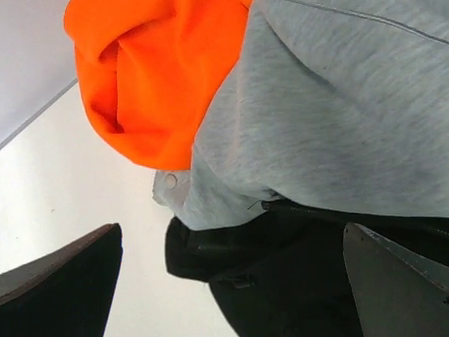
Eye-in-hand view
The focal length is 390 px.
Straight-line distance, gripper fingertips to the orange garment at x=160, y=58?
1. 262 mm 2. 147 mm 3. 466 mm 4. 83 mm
1.
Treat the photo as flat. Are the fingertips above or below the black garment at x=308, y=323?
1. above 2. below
1.
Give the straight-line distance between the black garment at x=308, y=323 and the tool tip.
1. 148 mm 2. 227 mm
1.
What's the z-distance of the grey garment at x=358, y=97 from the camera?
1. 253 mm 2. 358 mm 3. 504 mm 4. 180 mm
4.
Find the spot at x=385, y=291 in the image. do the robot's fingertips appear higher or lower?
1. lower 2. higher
2.
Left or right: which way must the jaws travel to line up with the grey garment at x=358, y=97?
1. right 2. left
1.
